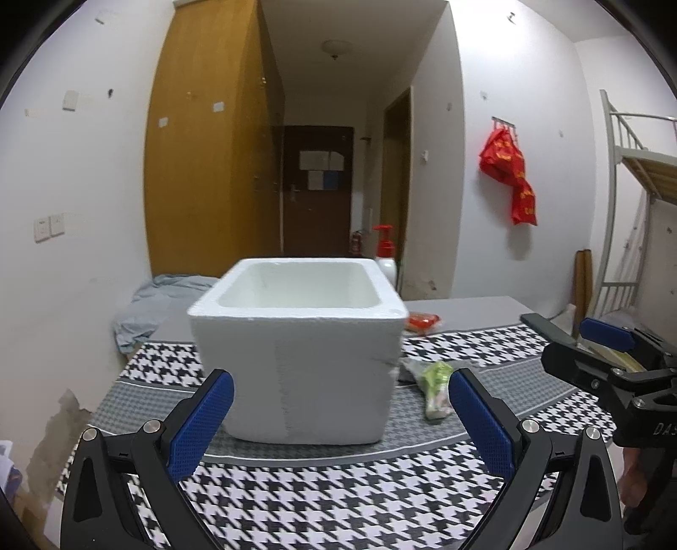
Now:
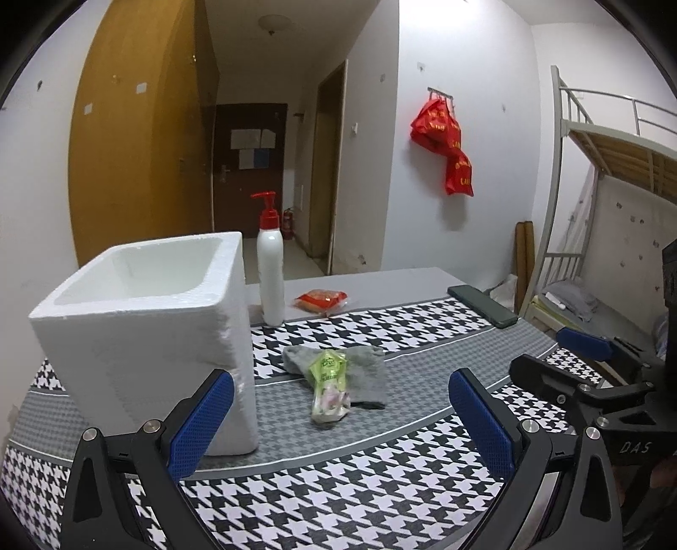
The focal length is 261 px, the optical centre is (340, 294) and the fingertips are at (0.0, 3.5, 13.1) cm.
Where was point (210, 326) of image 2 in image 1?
[396, 333]
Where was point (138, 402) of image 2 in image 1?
[297, 395]
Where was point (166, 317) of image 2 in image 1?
[365, 325]
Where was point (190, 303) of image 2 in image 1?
[382, 315]
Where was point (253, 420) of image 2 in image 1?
[385, 415]
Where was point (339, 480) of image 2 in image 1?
[448, 463]
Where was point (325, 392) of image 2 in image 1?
[439, 393]
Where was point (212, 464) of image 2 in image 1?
[341, 452]
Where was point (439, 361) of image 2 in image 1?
[516, 376]
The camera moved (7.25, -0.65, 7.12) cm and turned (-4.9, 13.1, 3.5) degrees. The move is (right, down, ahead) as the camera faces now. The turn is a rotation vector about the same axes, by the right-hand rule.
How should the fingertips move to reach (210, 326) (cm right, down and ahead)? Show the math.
In image 1: (396, 333)
Lens distortion: too large to triangulate
Estimated depth ≈ 13.3 cm
Right of the camera ≈ -7.3 cm
Down from the camera ≈ 1.8 cm
From the fingertips = (right, down, depth) - fingertips = (-7.3, 1.8, 13.3) - (0.0, 3.5, 13.1) = (-7.3, -1.7, 0.2) cm
Would the fingertips close on that exact spot? no
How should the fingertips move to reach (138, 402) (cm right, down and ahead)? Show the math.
In image 1: (297, 395)
Lens distortion: too large to triangulate
Estimated depth ≈ 13.8 cm
Right of the camera ≈ -15.1 cm
Down from the camera ≈ 8.1 cm
From the fingertips = (right, down, depth) - fingertips = (-15.1, 8.1, 13.8) - (0.0, 3.5, 13.1) = (-15.1, 4.6, 0.7) cm
Would the fingertips close on that exact spot? no
